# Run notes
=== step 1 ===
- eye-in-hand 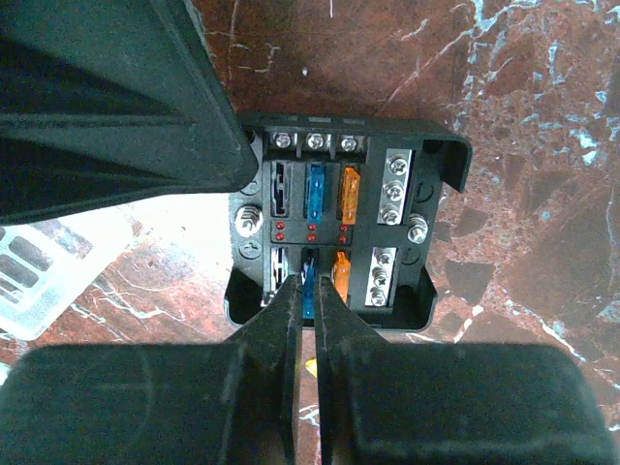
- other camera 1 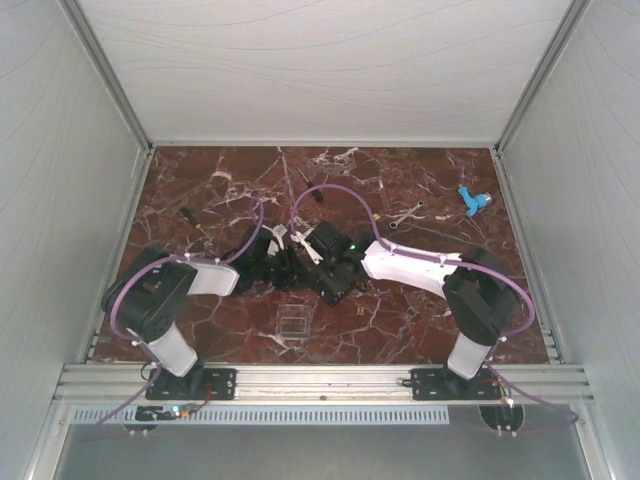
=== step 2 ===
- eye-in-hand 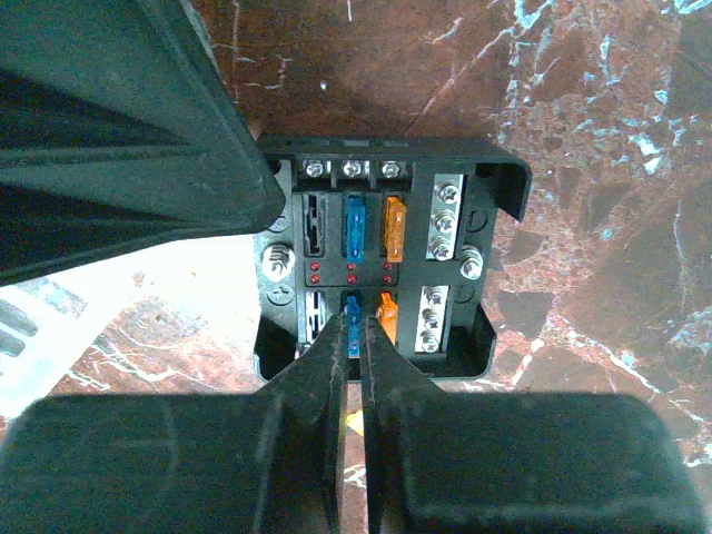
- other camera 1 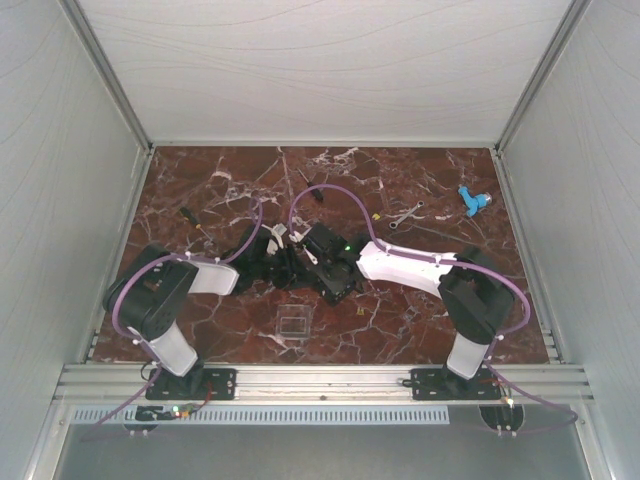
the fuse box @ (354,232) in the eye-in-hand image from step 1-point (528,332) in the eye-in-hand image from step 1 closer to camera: the fuse box @ (354,232) in the eye-in-hand image from step 1
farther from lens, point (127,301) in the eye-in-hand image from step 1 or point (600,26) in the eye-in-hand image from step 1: point (127,301) in the eye-in-hand image from step 1
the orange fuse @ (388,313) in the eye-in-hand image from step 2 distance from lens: 5.9in
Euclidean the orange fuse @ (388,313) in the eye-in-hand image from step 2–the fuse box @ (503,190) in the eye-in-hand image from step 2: 2.2in
